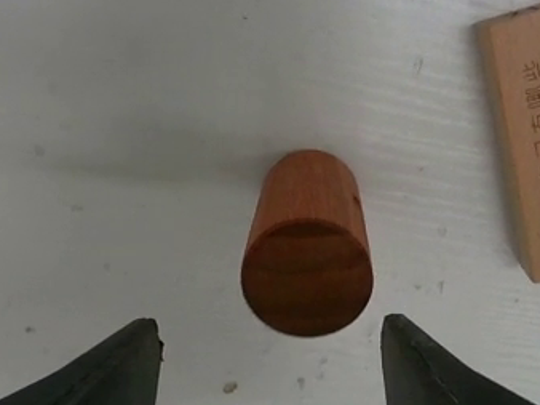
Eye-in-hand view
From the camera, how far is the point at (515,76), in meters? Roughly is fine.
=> 0.16 meters.
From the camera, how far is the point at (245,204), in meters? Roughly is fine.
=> 0.19 meters.
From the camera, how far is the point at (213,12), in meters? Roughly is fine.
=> 0.18 meters.
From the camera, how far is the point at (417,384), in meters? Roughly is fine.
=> 0.10 meters.
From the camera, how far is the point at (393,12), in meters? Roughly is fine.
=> 0.17 meters.
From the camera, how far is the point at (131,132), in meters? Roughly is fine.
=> 0.19 meters.
